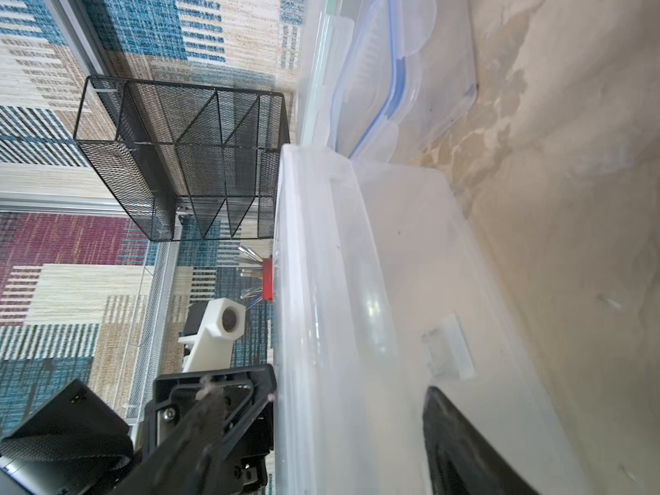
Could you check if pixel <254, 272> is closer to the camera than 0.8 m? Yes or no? Yes.
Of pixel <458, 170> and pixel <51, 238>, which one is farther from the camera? Pixel <51, 238>.
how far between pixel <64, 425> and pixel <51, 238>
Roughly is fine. 0.75 m.
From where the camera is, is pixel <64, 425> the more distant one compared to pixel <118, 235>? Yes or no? No.
